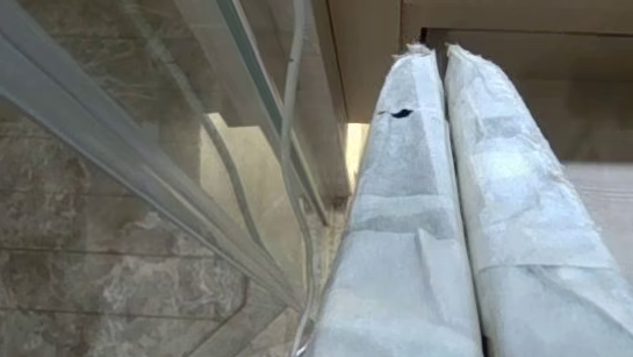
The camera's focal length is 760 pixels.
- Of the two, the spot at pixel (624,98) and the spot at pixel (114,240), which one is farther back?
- The spot at pixel (114,240) is further.
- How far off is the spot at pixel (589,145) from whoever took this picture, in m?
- 0.722 m.
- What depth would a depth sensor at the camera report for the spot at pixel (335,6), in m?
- 0.566 m or so.
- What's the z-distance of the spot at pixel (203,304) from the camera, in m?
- 0.949 m or so.
